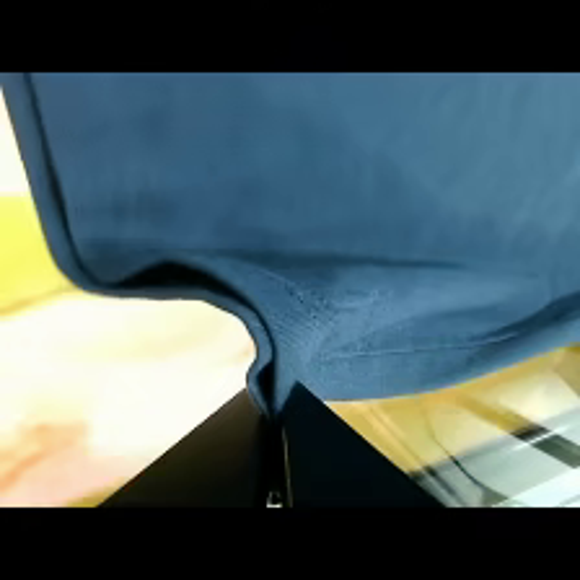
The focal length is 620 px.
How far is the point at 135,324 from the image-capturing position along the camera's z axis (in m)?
0.246

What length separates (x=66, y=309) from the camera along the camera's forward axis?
228 mm

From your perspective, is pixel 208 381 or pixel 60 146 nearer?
pixel 60 146

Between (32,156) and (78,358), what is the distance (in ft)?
0.271

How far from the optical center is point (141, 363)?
0.256m

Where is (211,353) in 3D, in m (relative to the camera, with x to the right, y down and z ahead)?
(-0.026, 0.023, 0.270)

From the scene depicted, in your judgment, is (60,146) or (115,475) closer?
(60,146)

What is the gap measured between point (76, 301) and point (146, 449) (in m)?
0.087

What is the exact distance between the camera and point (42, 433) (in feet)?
0.826

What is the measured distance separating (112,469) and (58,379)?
0.059m

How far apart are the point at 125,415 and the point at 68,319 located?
57mm

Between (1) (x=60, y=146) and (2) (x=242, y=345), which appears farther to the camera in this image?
(2) (x=242, y=345)

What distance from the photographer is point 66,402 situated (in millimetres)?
249

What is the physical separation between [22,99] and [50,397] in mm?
116

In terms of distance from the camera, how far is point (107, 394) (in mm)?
257

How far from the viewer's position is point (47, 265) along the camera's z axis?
0.217 metres

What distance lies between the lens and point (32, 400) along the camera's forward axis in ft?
0.794

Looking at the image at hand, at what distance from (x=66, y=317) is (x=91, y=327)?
1.1 centimetres

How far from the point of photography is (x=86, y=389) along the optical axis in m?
0.251

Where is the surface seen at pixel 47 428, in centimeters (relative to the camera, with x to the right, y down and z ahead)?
(-9.0, 5.2, 25.2)

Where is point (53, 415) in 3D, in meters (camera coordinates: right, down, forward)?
(-0.087, 0.047, 0.250)
